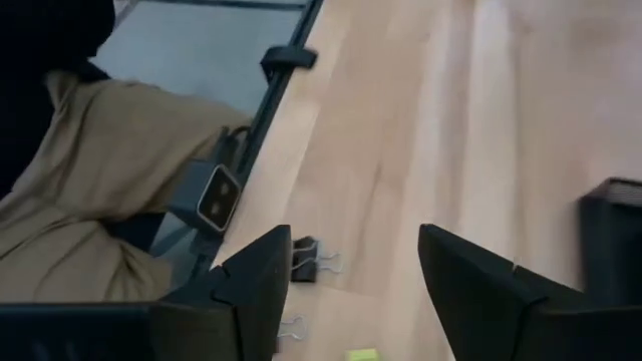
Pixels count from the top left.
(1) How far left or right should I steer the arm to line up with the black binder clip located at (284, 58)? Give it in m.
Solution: 0.052 m to the left
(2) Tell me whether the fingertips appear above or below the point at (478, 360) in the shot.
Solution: above
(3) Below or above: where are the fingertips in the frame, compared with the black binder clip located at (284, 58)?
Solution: below
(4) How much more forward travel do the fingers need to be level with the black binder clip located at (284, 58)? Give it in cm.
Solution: 27.7 cm
